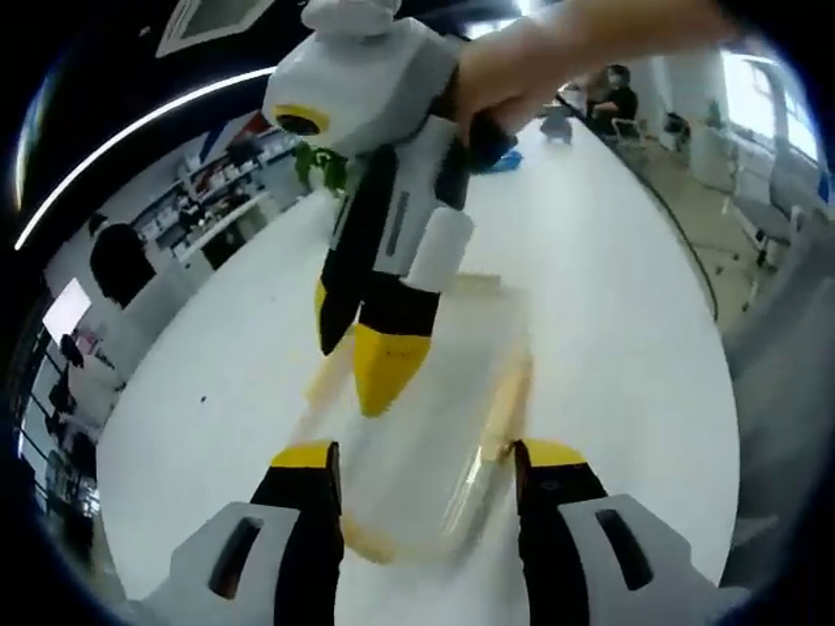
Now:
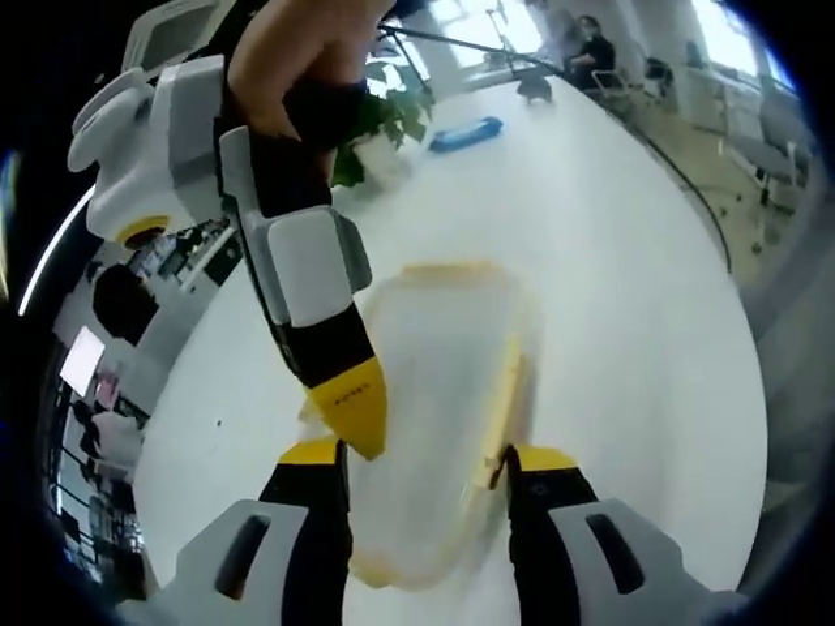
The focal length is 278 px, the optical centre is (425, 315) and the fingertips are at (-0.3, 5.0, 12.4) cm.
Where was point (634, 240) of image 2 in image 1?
[630, 280]
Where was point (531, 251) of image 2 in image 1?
[537, 275]
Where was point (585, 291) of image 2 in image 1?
[582, 316]
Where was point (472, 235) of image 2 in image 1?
[484, 253]
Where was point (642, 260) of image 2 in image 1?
[636, 298]
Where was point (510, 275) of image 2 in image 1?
[516, 293]
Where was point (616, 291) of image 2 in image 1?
[610, 321]
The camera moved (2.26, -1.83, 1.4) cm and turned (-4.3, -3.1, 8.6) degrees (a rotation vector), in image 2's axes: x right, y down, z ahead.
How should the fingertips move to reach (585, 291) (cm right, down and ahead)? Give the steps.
Same point in image 1: (582, 316)
Lens distortion: large, but it mostly cancels out here
Corrected for the turn = (582, 316) rotated by (4.3, 3.1, -8.6) degrees = (600, 269)
Shift in y = 269 - 291 = -22 px
Pixels from centre = 269 - 315 = -46 px
Depth = (focal length * move down - pixels from centre * move ahead) / shift = (278 * (-1.83) - (-46) * 1.4) / (-22) = (-508.74 - (-64.4)) / (-22) = -444.34 / (-22) = 20.2 cm
Right of the camera ~ 13.2 cm
Down from the camera ~ -2.0 cm
Offset = (right, down, depth) - fingertips = (13.2, -2.0, 20.2) - (-0.3, 5.0, 12.4) = (13.5, -7.0, 7.8) cm
Between the fingers? no
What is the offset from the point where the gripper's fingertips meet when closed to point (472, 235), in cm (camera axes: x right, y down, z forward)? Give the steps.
Same point in image 1: (484, 253)
Lens distortion: small
Corrected for the turn = (484, 253) rotated by (4.3, 3.1, -8.6) degrees = (489, 220)
Shift in x = 489 - 472 = 17 px
Pixels from centre = 489 - 425 = 64 px
Depth = (focal length * move right - pixels from centre * move ahead) / shift = (278 * 2.26 - 64 * 1.4) / 17 = (628.28 - 89.6) / 17 = 538.68 / 17 = 31.7 cm
Right of the camera ~ 5.6 cm
Down from the camera ~ -9.5 cm
Offset = (right, down, depth) - fingertips = (5.6, -9.5, 31.7) - (-0.3, 5.0, 12.4) = (5.9, -14.5, 19.3) cm
Between the fingers? no
